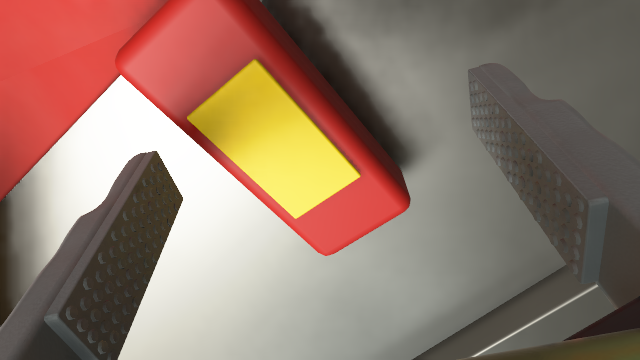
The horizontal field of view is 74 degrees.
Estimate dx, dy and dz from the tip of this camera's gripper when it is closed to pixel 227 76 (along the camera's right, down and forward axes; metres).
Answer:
(-0.029, -0.021, 0.000)

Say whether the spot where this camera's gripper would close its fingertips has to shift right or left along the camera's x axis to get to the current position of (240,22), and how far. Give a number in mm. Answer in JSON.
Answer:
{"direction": "left", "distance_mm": 23}

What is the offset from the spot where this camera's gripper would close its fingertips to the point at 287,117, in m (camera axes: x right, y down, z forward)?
(-0.009, -0.009, 0.006)

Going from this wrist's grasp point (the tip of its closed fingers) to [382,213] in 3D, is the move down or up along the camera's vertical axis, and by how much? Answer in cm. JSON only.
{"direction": "down", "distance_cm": 2.8}

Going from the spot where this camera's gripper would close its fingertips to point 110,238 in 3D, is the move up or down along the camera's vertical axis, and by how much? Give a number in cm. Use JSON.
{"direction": "down", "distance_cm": 2.9}

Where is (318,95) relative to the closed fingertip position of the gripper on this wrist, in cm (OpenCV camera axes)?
(0.2, -1.6, 0.7)

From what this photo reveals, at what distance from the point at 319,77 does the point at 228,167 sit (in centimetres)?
4.9

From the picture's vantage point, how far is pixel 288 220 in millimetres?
181

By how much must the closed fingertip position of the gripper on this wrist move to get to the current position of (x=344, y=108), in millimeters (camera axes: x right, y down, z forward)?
(12, -15, 25)

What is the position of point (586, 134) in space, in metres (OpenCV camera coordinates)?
(0.056, -0.010, 0.090)

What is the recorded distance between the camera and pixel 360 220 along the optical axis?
0.596 feet

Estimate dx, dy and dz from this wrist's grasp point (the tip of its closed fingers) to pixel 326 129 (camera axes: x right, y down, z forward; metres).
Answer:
(0.005, -0.005, 0.012)

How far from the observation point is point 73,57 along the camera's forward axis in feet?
0.540

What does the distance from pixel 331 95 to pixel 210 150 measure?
5.0cm

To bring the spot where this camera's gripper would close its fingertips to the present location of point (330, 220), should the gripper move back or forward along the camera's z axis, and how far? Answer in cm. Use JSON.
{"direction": "forward", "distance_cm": 3.6}

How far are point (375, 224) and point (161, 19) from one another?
112 mm

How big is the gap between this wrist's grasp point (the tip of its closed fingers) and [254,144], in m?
0.025

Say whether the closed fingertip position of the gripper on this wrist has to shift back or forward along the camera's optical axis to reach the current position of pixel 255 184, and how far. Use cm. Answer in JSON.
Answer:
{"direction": "forward", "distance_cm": 2.5}

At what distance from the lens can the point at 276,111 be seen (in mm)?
151

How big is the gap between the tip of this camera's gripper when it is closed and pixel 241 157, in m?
0.032
